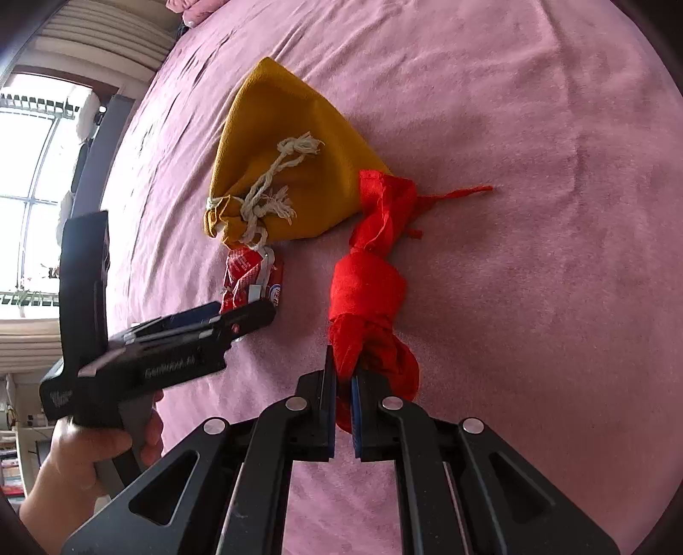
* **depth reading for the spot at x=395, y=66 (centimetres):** 16.3
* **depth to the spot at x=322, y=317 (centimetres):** 18.6
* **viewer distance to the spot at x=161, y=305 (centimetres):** 32.0
